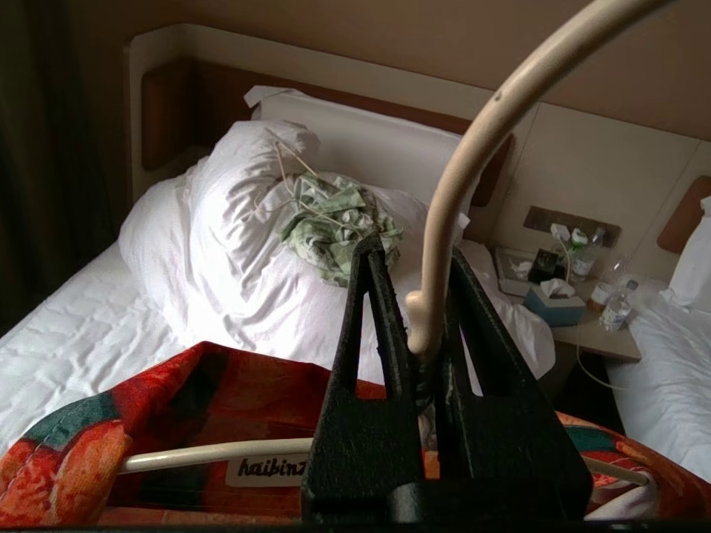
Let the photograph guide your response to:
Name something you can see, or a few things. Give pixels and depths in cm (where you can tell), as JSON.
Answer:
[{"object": "shirt", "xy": [118, 415]}, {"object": "nightstand", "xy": [593, 334], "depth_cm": 157.2}, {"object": "hanger", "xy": [467, 163]}, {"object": "green-and-white garment", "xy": [334, 221], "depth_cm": 101.9}]

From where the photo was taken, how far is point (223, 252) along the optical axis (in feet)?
3.397

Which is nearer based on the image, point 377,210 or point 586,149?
point 377,210

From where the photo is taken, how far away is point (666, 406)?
4.282 ft

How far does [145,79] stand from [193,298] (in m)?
0.713

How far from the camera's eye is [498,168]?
163.9 cm

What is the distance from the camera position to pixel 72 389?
39.43 inches

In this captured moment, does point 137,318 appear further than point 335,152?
No

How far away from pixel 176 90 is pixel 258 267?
32.42 inches

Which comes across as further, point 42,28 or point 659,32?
point 42,28

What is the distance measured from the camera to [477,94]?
1.473m

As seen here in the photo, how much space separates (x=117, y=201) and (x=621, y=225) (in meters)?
2.041

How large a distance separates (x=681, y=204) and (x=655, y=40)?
1.950ft

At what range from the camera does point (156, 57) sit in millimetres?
1428

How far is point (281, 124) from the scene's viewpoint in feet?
4.018

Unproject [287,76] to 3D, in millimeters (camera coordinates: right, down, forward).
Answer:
(-216, -606, 1533)

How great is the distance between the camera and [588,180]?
5.473 feet

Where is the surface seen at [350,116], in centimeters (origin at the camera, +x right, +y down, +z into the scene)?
(-1.4, -45.5, 145.3)
